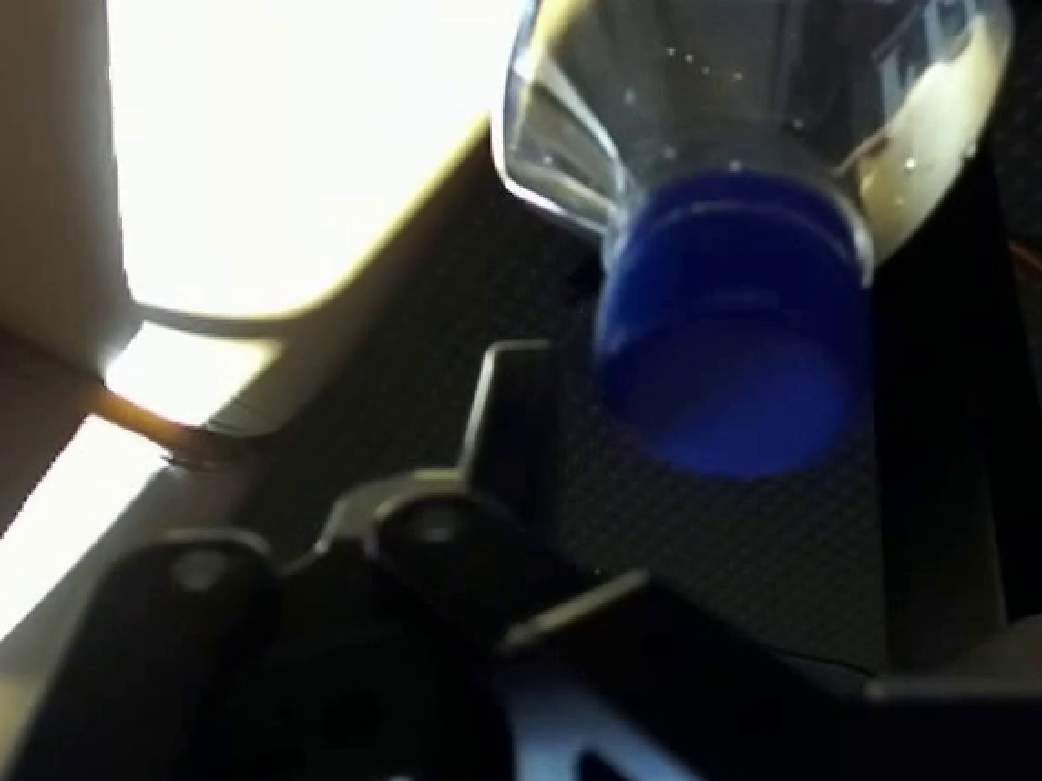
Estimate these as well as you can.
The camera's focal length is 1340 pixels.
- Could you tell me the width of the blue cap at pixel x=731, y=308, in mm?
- 30 mm
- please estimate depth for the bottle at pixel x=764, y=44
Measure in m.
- 0.179 m
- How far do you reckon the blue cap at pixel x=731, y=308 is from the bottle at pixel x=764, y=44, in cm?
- 5.2 cm
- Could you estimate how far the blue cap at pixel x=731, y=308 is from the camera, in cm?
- 14.0 cm
